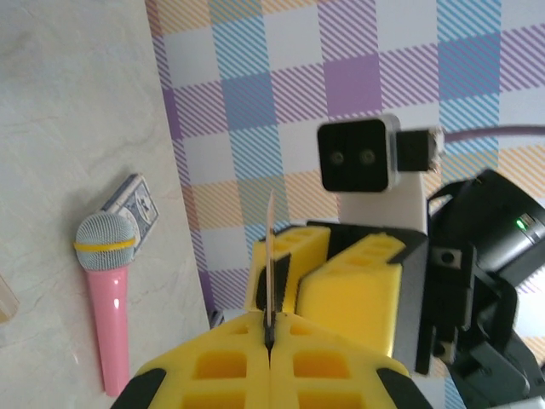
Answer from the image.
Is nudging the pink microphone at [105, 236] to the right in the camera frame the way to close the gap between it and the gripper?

yes

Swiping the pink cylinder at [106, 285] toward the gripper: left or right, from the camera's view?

right

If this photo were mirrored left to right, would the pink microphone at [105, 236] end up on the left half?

no

